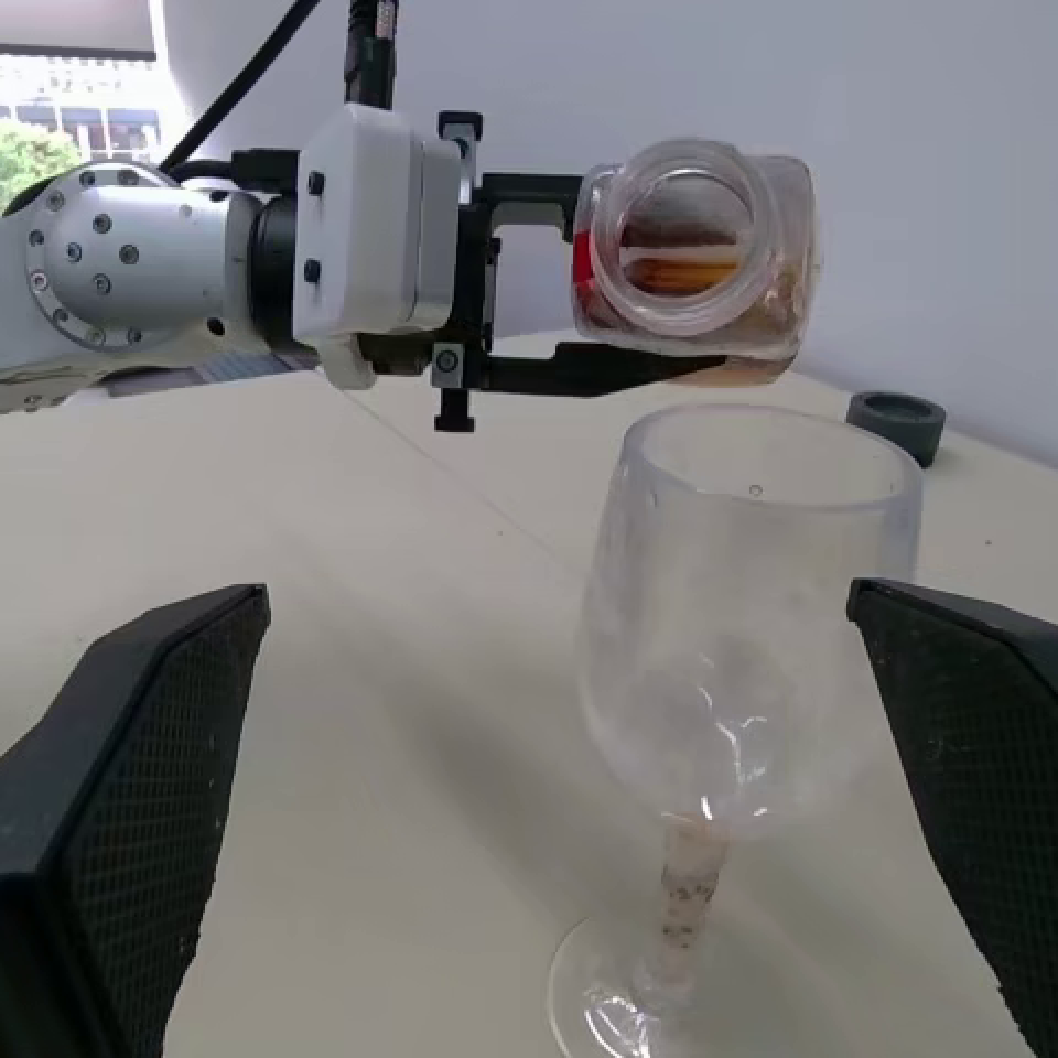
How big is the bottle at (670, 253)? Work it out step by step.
Real size ≈ 5.5 cm
Opposite edges: (576, 235), (814, 282)
Size in pixels = sqrt((814 - 576)^2 + (282 - 235)^2) = 243 px
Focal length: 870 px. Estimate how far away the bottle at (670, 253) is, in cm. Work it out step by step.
Distance = focal length * real size / size in pixels = 870 * 5.5 / 243 = 19.7 cm
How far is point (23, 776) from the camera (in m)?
0.062
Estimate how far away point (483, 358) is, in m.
0.249
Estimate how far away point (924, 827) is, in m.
0.089
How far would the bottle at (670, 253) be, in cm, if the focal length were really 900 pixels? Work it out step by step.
Distance = focal length * real size / size in pixels = 900 * 5.5 / 243 = 20.4 cm
